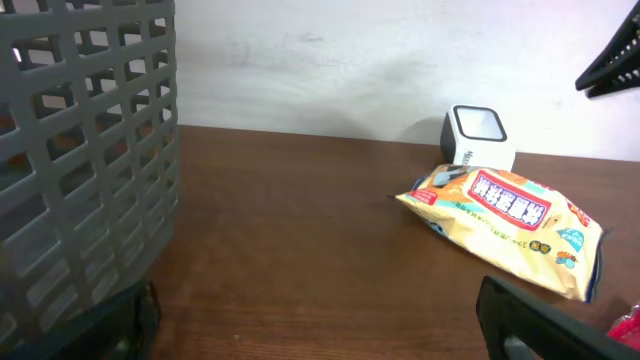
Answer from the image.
the cream snack bag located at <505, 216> distance along gripper axis ... 9 in.
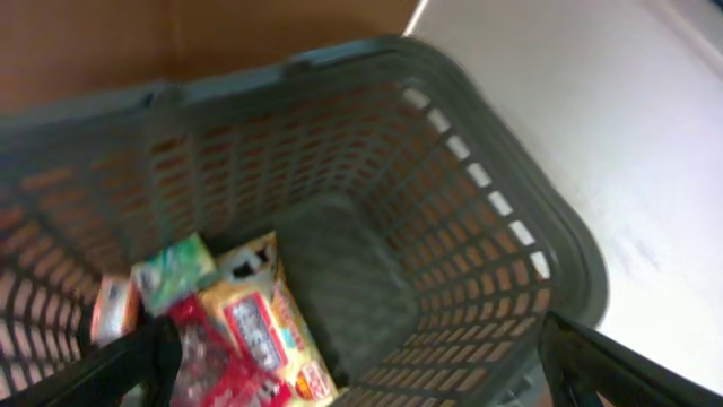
the basket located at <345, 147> distance along gripper axis ... 14 in.
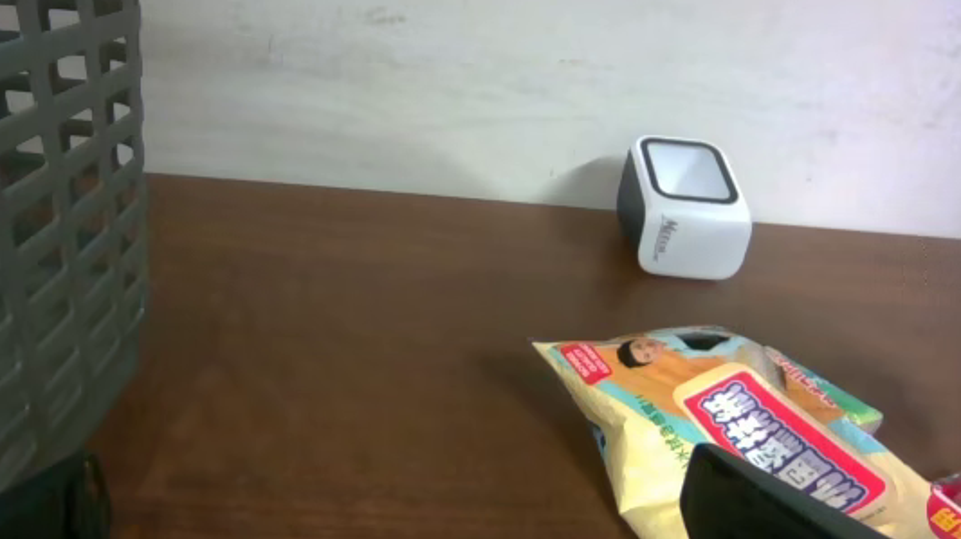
the cream snack bag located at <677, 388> distance along gripper axis ... 7 in.
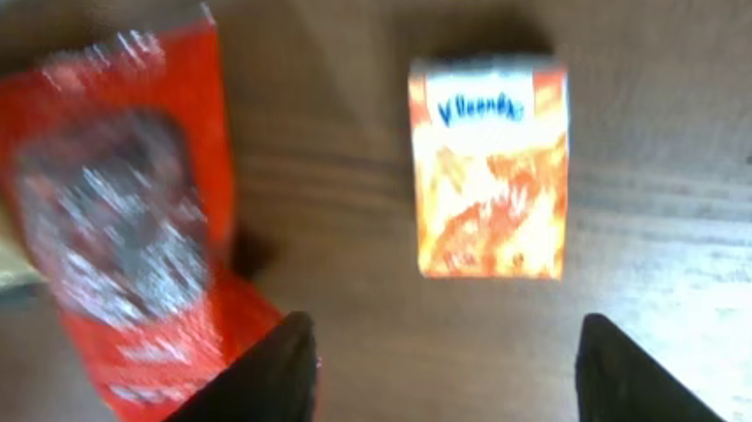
the red snack packet located at <99, 127> distance along gripper axis ... 4 in.
